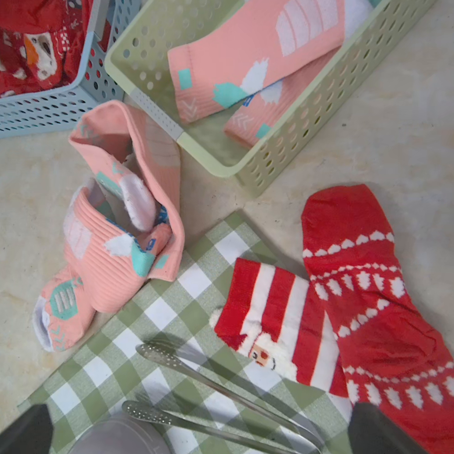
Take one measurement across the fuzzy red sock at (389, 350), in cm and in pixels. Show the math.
Real size ≈ 7.0 cm
Endpoints: (345, 371), (434, 329)
Size in pixels = sqrt((434 - 345)^2 + (371 - 329)^2) = 98 px
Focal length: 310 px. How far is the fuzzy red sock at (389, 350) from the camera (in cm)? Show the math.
Distance from the camera = focal length * real size / size in pixels = 310 * 7.0 / 98 = 22.1 cm
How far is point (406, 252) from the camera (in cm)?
25.0
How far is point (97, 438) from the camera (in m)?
0.266
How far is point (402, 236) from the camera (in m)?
0.253
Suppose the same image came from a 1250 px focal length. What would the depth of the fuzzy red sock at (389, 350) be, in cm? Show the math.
Distance from the camera = focal length * real size / size in pixels = 1250 * 7.0 / 98 = 89.3 cm
